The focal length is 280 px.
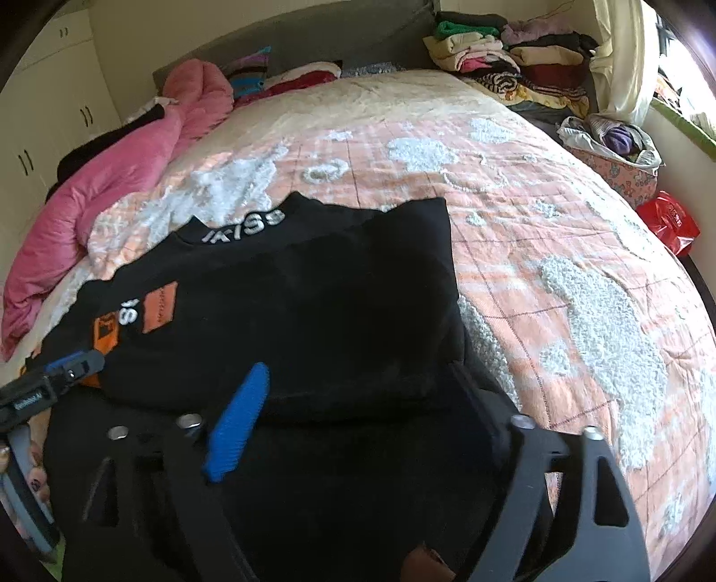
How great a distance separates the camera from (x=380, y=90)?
76.7 centimetres

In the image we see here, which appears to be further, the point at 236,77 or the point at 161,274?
the point at 236,77

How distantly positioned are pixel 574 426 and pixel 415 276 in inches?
5.30

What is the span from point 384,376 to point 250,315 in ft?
0.340

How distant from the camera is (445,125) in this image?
429 mm

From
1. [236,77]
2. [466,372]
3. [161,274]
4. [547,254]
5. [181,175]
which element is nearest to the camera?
[466,372]

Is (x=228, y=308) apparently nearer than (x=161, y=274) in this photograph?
Yes

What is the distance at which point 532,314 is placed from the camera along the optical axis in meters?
0.155

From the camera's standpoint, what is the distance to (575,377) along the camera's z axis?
0.119m

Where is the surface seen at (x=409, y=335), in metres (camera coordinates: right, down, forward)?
(0.030, 0.023, 0.148)

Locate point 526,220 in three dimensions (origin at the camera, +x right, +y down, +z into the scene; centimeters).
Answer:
(16.2, -7.0, 21.8)

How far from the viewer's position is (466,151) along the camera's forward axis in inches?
12.92

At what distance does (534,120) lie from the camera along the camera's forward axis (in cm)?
97.3

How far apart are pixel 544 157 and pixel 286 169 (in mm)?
391

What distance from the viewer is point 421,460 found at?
108 mm

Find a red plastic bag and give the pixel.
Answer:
(667,222)

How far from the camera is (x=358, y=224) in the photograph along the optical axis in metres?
0.230

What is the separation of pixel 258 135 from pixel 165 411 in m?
0.658
